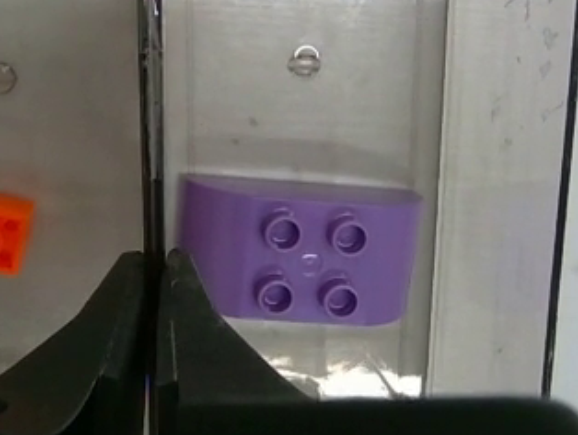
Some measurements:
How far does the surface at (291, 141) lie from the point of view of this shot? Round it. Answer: Approx. 8 inches
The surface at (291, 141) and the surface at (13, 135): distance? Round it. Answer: Approx. 3 inches
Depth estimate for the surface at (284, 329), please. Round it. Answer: Approx. 8 inches
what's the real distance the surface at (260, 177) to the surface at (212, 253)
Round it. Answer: Approx. 1 inch
